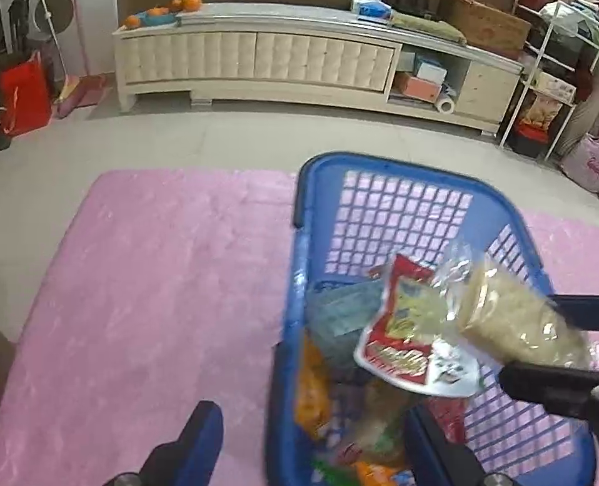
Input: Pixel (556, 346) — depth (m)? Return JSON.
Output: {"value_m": 0.146}
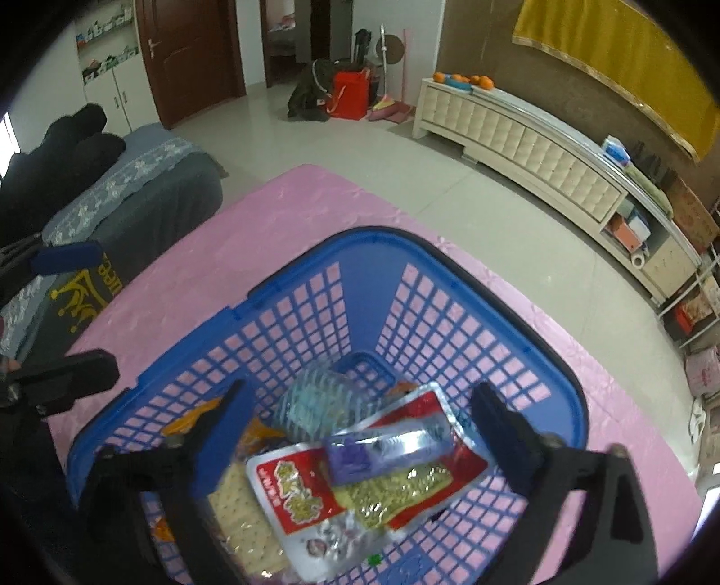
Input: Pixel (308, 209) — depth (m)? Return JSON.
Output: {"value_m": 0.346}
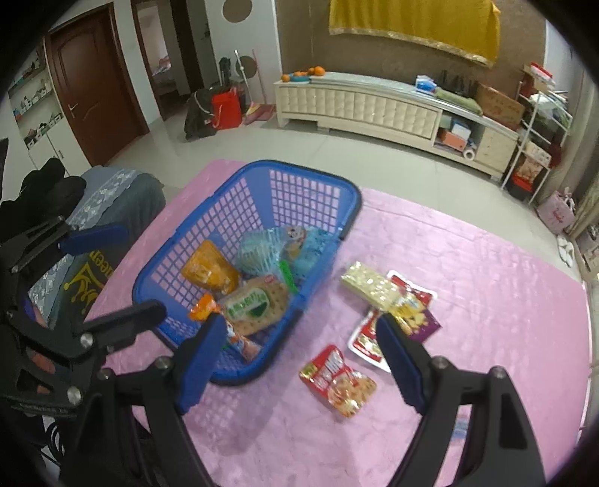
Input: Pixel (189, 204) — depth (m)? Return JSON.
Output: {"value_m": 0.466}
